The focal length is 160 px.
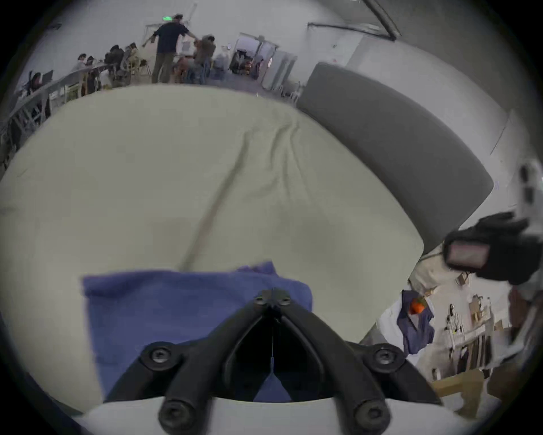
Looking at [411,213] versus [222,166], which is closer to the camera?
[222,166]

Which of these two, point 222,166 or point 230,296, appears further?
point 222,166

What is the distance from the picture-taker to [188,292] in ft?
0.39

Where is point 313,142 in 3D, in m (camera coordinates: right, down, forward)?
(0.195, -0.353, 0.690)

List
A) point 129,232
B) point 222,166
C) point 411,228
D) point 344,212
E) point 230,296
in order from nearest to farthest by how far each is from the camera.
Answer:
point 230,296 → point 129,232 → point 222,166 → point 344,212 → point 411,228

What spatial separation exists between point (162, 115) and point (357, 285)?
0.73 meters

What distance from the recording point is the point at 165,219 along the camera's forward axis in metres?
0.21

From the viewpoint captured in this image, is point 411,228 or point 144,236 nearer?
point 144,236

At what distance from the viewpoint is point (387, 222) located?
47.8 cm

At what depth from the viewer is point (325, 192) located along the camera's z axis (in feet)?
1.40

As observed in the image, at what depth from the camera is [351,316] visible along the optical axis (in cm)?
21.7

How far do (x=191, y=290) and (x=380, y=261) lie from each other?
40.5 centimetres

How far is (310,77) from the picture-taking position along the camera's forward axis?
1005 mm

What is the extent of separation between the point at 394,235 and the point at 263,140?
54.4 centimetres

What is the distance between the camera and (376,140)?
72.6 centimetres

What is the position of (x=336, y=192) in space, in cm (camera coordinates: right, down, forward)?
(19.1, -7.3, 45.2)

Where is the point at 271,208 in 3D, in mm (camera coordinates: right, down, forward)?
(0, -16, 304)

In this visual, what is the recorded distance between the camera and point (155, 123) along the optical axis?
355mm

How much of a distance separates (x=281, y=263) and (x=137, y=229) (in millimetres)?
221

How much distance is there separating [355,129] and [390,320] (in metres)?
1.01

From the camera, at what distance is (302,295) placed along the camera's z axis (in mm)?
147

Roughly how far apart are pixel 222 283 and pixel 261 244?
11.8 cm

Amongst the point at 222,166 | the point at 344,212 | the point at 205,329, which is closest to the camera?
the point at 205,329
